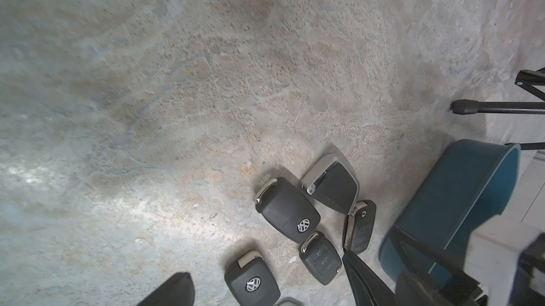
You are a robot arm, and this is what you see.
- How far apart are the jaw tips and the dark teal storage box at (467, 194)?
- 0.269 m
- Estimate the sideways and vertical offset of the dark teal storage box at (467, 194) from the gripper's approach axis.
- right 0.208 m, down 0.072 m
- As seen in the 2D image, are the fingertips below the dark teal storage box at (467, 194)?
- yes
